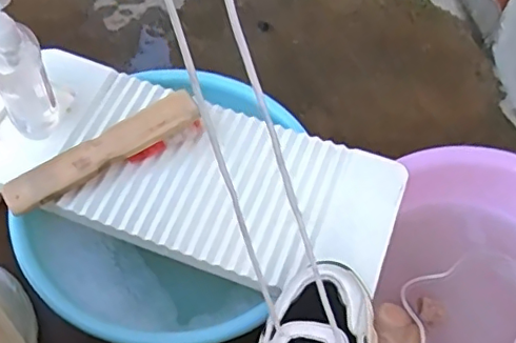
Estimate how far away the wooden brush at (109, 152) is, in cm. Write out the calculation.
Edge pixels: (7, 205), (194, 102)
Physical size parallel to the image plane ~ 22.0 cm
Size in pixels = sqrt((194 - 7)**2 + (205 - 102)**2) = 213 px
Focal length ~ 590 px
Depth = focal length * physical size / size in pixels = 590 * 22.0 / 213 = 60.9 cm
